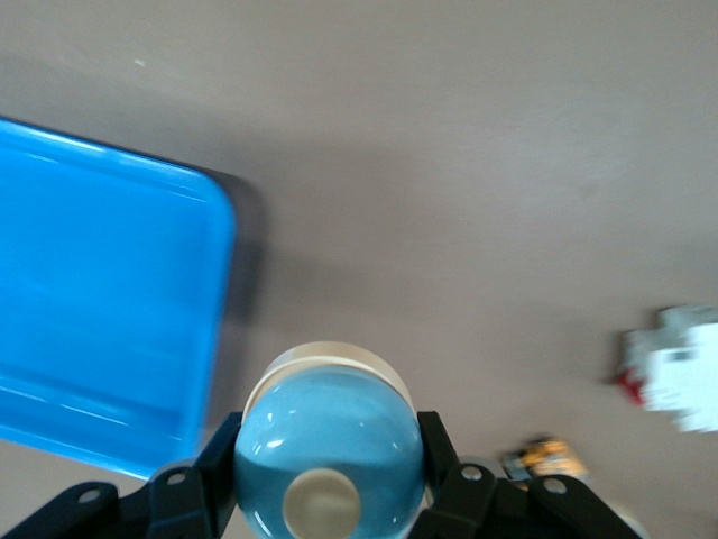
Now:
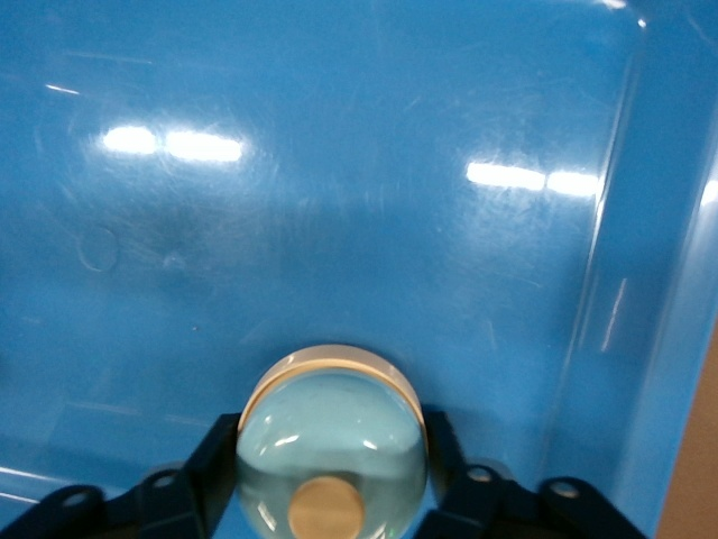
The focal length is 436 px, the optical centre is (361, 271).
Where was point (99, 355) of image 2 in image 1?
[9, 323]
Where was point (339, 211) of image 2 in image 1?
[105, 274]
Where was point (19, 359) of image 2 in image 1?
out of view
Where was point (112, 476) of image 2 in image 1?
[18, 376]
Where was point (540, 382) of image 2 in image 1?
[190, 352]
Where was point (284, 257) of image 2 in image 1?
[85, 290]
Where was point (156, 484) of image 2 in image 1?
on the gripper
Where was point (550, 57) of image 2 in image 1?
[183, 222]
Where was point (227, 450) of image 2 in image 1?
on the gripper
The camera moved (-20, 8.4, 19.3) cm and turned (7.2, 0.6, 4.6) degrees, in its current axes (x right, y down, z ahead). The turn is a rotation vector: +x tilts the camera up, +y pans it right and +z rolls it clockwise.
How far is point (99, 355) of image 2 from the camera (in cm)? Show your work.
In image 1: (9, 323)
Lens distortion: small
Corrected for the turn = (9, 323) rotated by (-7.2, -0.6, -4.6) degrees = (-1, 410)
Disparity in x = -1 - 99 = -100 px
Pixels from centre = -1 - 361 = -362 px
Depth = (focal length * move right - pixels from centre * move ahead) / disparity = (436 * (-20) - (-362) * 19.3) / (-100) = (-8720 - (-6986.6)) / (-100) = -1733.4 / (-100) = 17.3 cm
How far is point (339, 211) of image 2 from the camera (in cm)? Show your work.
In image 1: (105, 274)
Lens distortion: small
Corrected for the turn = (105, 274) rotated by (-7.2, -0.6, -4.6) degrees = (99, 350)
Disparity in x = 99 - 339 = -240 px
Pixels from centre = 99 - 361 = -262 px
Depth = (focal length * move right - pixels from centre * move ahead) / disparity = (436 * (-20) - (-262) * 19.3) / (-240) = (-8720 - (-5056.6)) / (-240) = -3663.4 / (-240) = 15.3 cm
